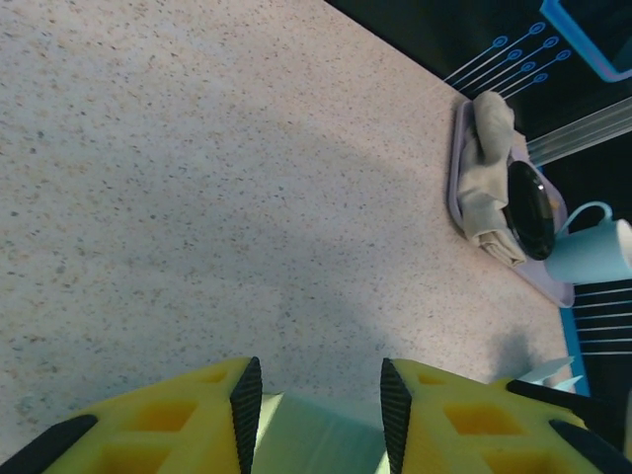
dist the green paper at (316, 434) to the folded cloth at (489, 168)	17.7 inches
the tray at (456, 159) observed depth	19.7 inches
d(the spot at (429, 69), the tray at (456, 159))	5.7 inches
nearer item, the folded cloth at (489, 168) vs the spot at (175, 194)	the spot at (175, 194)
